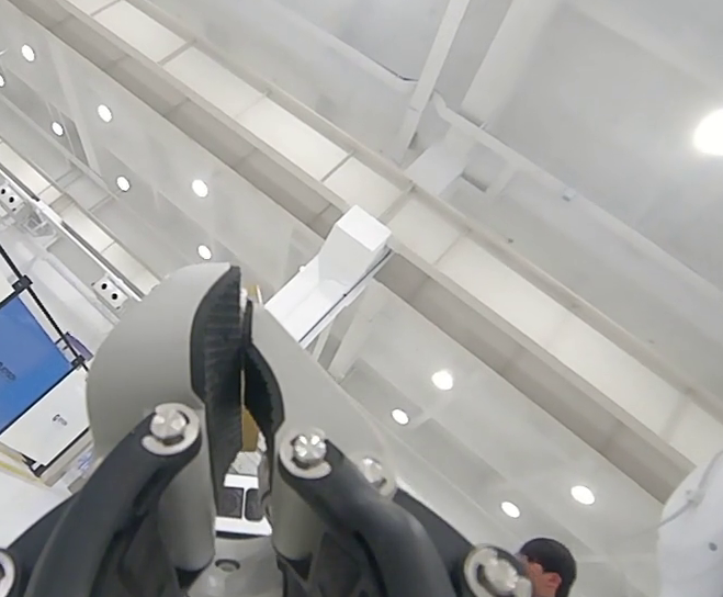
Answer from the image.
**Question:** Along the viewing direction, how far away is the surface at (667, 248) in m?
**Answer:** 4.41 metres

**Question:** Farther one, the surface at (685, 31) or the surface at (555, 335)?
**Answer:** the surface at (555, 335)

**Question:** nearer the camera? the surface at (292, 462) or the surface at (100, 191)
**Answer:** the surface at (292, 462)

